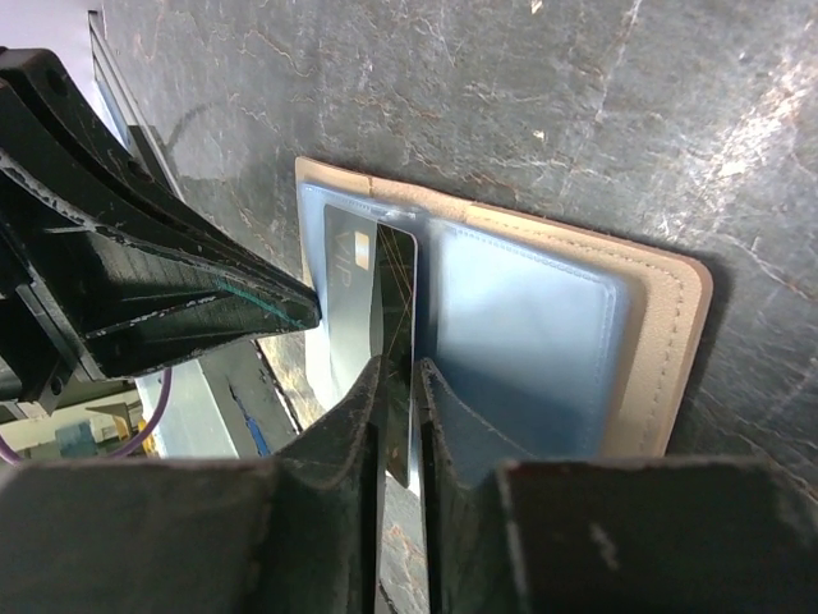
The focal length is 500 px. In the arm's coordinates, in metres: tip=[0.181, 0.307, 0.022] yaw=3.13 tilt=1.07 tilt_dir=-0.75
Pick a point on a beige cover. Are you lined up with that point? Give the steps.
Beige cover: at (678, 282)
Where the gripper would land, going straight down: (406, 365)
Error right in the picture ≈ 0.073 m
Error up in the picture ≈ 0.036 m
Picture right, in the arm's axes = (cos(yaw), sin(yaw)) = (cos(3.13), sin(3.13)) = (-1.000, 0.012)
Picture up, in the arm's axes = (-sin(yaw), cos(yaw)) = (-0.012, -1.000)
Move = error right × picture right + error up × picture up = 0.073 × (-1.000, 0.012) + 0.036 × (-0.012, -1.000) = (-0.073, -0.035) m
Goal = tip + move = (0.181, 0.307) + (-0.073, -0.035) = (0.108, 0.272) m
Length of the move = √((-0.073)² + (-0.035)²) = 0.081 m
Lined up (within 0.02 m)? 0.081 ≥ 0.02, so no
